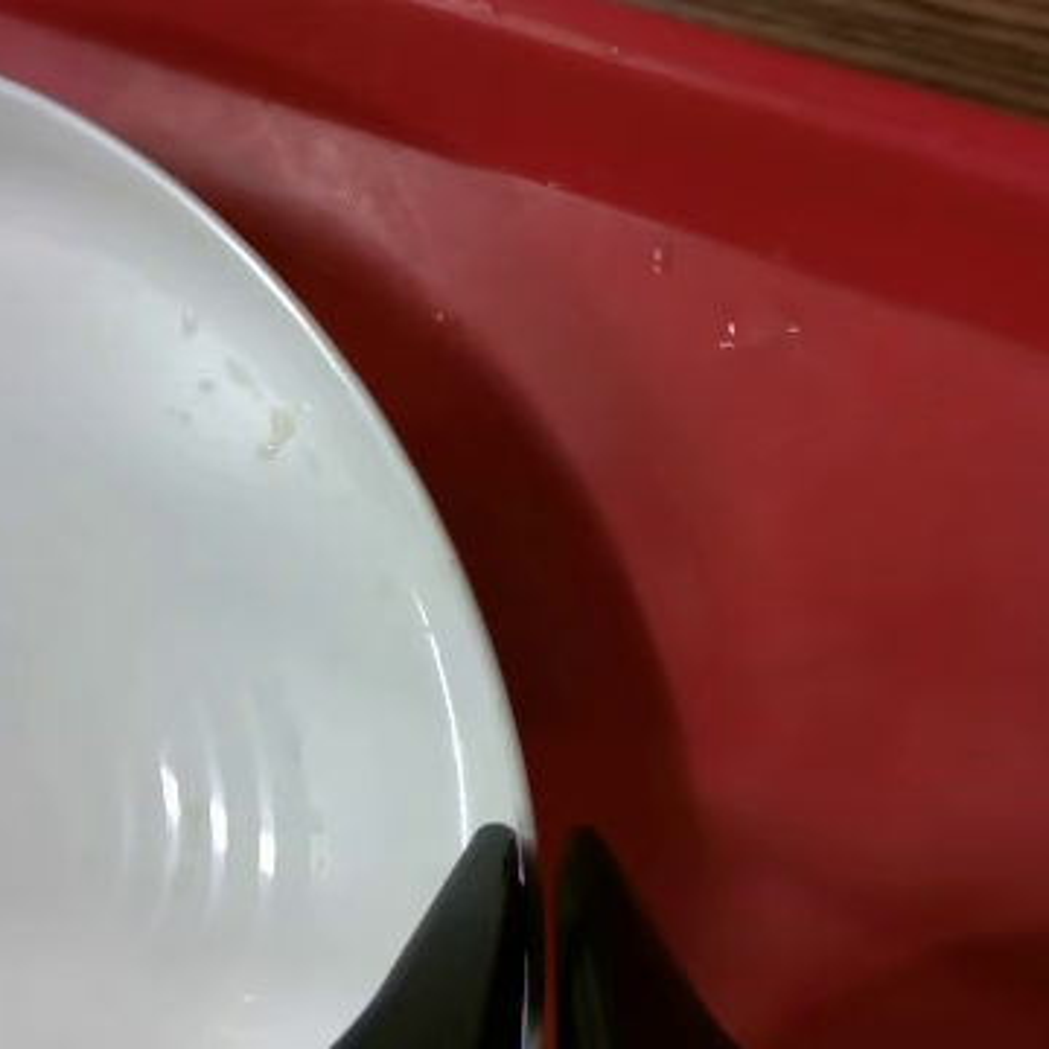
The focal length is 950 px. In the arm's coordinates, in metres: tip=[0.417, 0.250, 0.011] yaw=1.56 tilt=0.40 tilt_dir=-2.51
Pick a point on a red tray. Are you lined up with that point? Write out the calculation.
Red tray: at (939, 421)
Going straight down, the gripper lands at: (573, 803)
Error right in the picture ≈ 0.038 m
Error up in the picture ≈ 0.044 m
Picture right, in the arm's axes = (cos(yaw), sin(yaw)) = (cos(1.56), sin(1.56)) = (0.011, 1.000)
Picture up, in the arm's axes = (-sin(yaw), cos(yaw)) = (-1.000, 0.011)
Move = error right × picture right + error up × picture up = 0.038 × (0.011, 1.000) + 0.044 × (-1.000, 0.011) = (-0.044, 0.038) m
Target = tip + move = (0.417, 0.250) + (-0.044, 0.038) = (0.373, 0.288) m
Distance to move = √((-0.044)² + 0.038²) = 0.058 m
Lined up (within 0.02 m)? 0.058 ≥ 0.02, so no
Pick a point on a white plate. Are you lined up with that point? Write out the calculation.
White plate: at (65, 732)
Going straight down, the gripper lands at: (573, 803)
Error right in the picture ≈ -0.070 m
Error up in the picture ≈ 0.002 m
Picture right, in the arm's axes = (cos(yaw), sin(yaw)) = (cos(1.56), sin(1.56)) = (0.011, 1.000)
Picture up, in the arm's axes = (-sin(yaw), cos(yaw)) = (-1.000, 0.011)
Move = error right × picture right + error up × picture up = -0.070 × (0.011, 1.000) + 0.002 × (-1.000, 0.011) = (-0.003, -0.070) m
Target = tip + move = (0.417, 0.250) + (-0.003, -0.070) = (0.414, 0.180) m
Distance to move = √((-0.003)² + (-0.070)²) = 0.070 m
Lined up (within 0.02 m)? 0.070 ≥ 0.02, so no
